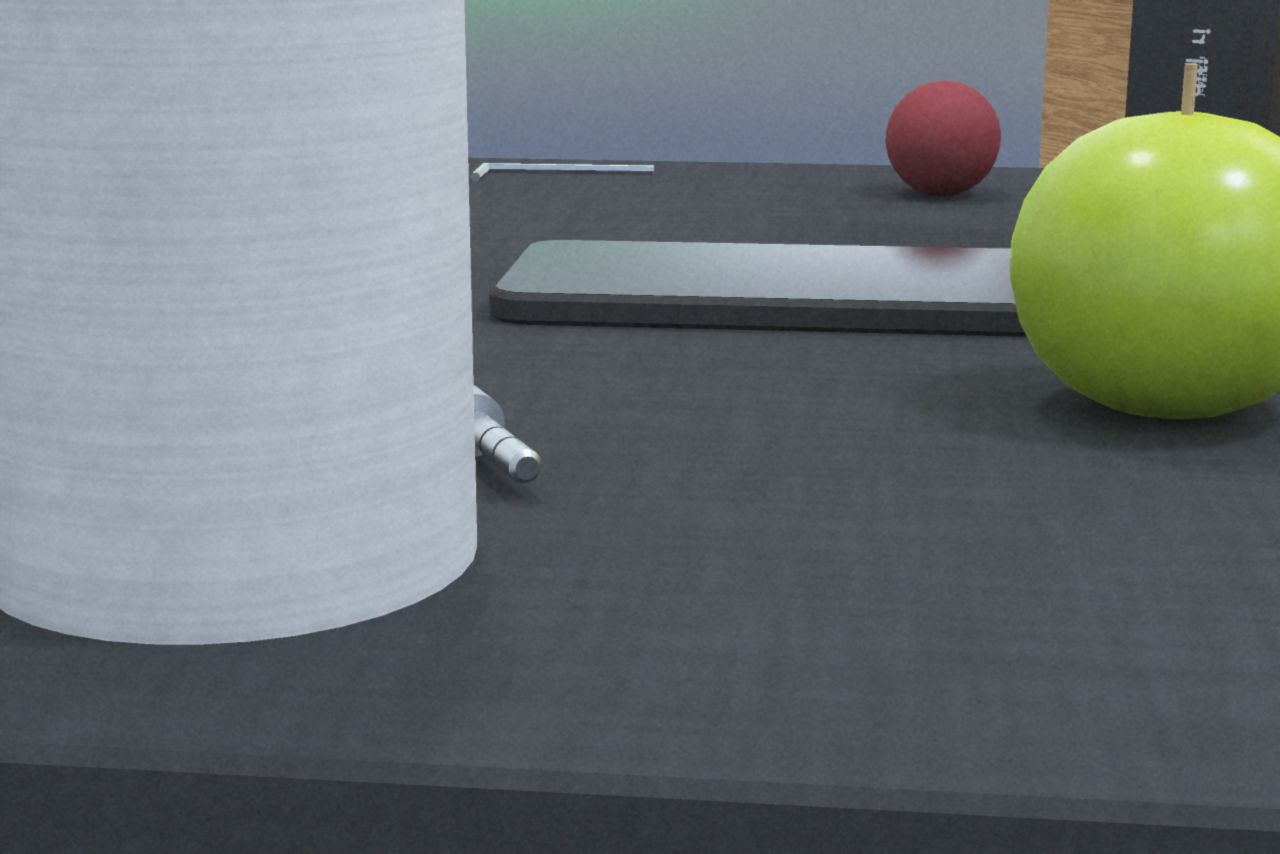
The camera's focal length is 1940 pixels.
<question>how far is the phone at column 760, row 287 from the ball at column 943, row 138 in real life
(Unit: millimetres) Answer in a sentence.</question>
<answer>They're about 191 mm apart.</answer>
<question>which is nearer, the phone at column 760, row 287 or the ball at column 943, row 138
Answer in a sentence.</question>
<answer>The phone is nearer.</answer>
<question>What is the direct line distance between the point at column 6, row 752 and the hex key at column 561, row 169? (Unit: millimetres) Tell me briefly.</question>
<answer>497 mm or so.</answer>
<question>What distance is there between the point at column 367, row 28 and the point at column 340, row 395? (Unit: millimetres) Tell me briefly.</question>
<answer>Roughly 53 mm.</answer>
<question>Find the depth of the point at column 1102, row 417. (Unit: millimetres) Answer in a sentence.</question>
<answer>Its depth is about 407 mm.</answer>
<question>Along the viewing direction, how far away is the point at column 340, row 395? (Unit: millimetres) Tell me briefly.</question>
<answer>Approximately 285 mm.</answer>
